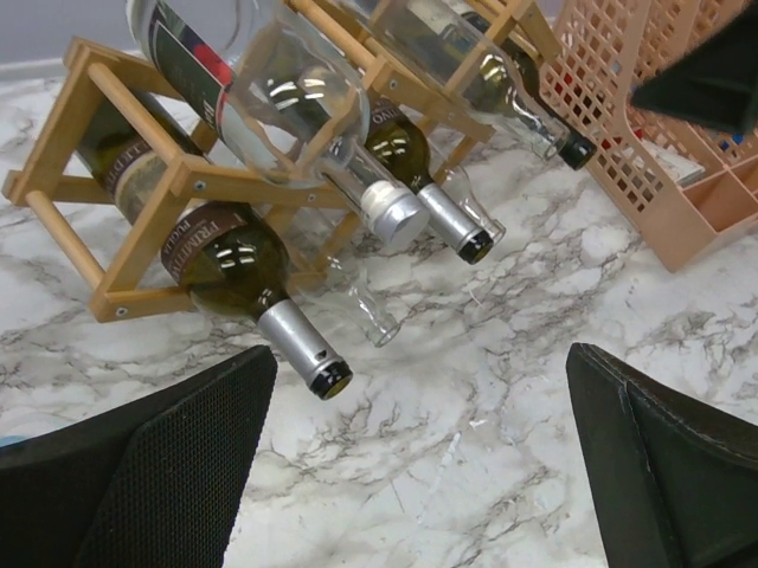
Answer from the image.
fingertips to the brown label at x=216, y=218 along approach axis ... 170 mm
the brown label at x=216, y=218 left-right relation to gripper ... left
